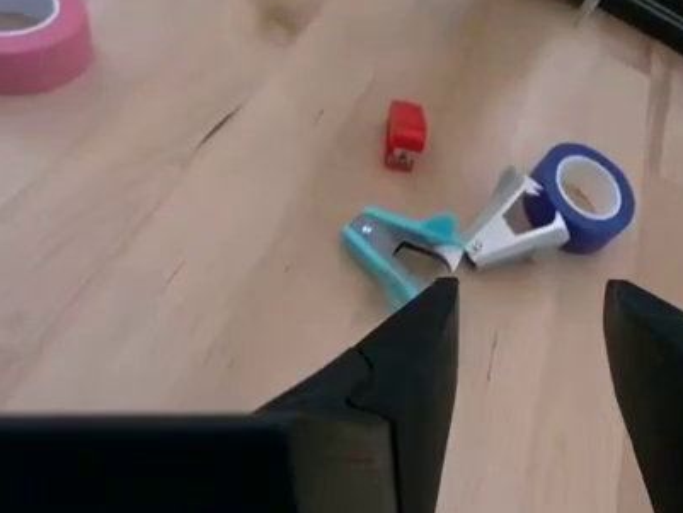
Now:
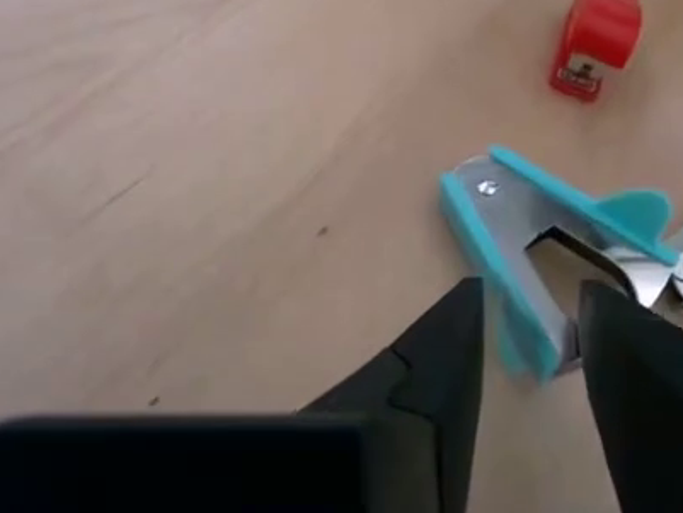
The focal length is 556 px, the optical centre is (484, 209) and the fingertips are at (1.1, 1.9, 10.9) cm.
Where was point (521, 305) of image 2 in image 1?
[402, 284]
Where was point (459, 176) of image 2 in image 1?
[351, 226]
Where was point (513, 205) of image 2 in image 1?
[382, 235]
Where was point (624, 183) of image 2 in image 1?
[435, 211]
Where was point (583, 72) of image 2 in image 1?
[402, 156]
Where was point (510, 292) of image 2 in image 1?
[394, 279]
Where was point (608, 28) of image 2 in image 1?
[411, 133]
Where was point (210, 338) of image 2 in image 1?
[246, 333]
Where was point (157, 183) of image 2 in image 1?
[193, 263]
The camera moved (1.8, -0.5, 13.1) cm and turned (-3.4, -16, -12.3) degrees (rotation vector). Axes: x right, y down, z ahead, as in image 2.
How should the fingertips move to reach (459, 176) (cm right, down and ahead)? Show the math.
In image 1: (351, 226)
Lens distortion: small
Corrected for the turn = (351, 226) rotated by (3.4, 16, 12.3) degrees = (511, 181)
Disparity in x = 511 − 459 = 52 px
Pixels from centre = 511 − 484 = 27 px
Depth = (focal length × move right − pixels from centre × move ahead) / disparity = (556 × 1.8 − 27 × 13.1) / 52 = (1000.8 − 353.7) / 52 = 647.1 / 52 = 12.4 cm
Right of the camera = (x − centre x) × depth / focal length = (459 − 484) × 12.4 / 556 = -0.6 cm
Down from the camera = (y − centre y) × depth / focal length = (176 − 209) × 12.4 / 556 = -0.7 cm
Offset = (right, down, depth) − fingertips = (-0.6, -0.7, 12.4) − (1.1, 1.9, 10.9) = (-1.7, -2.6, 1.5) cm
Is that point where the fingertips would close? no
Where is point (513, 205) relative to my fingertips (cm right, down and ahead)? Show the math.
In image 1: (382, 235)
Lens distortion: small, but the parallax is too slight for a reliable depth
Depth by eye ≈ 12.9 cm
Right of the camera = (x − centre x) × depth / focal length = (513 − 484) × 12.9 / 556 = 0.7 cm
Down from the camera = (y − centre y) × depth / focal length = (205 − 209) × 12.9 / 556 = -0.1 cm
Offset = (right, down, depth) − fingertips = (0.7, -0.1, 12.9) − (1.1, 1.9, 10.9) = (-0.4, -2.0, 2.0) cm
Is that point where the fingertips would close? no
